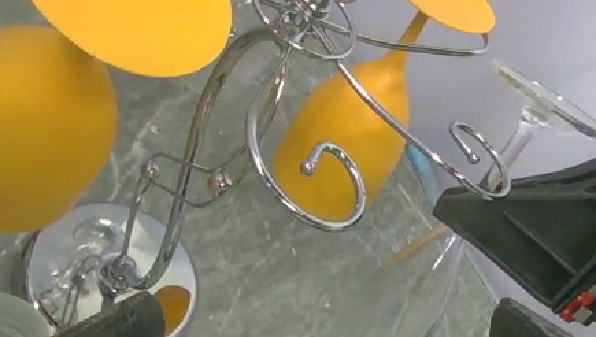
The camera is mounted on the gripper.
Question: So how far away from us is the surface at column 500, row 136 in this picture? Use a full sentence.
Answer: In this image, the depth of the surface at column 500, row 136 is roughly 0.770 meters.

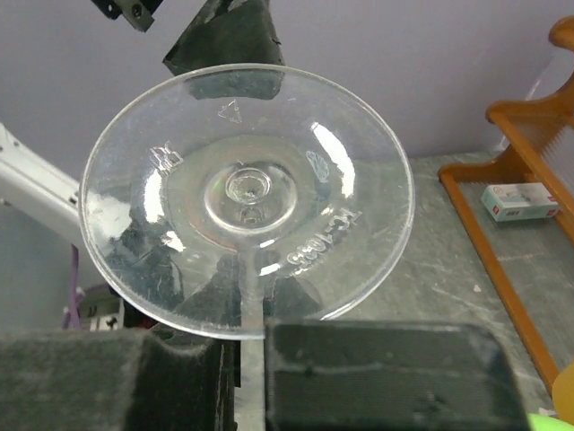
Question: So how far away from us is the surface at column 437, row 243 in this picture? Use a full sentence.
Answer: In this image, the depth of the surface at column 437, row 243 is roughly 0.658 meters.

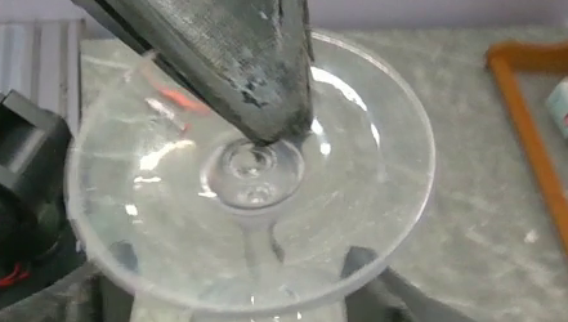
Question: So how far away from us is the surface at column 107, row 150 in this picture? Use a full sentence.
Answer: In this image, the depth of the surface at column 107, row 150 is roughly 0.100 meters.

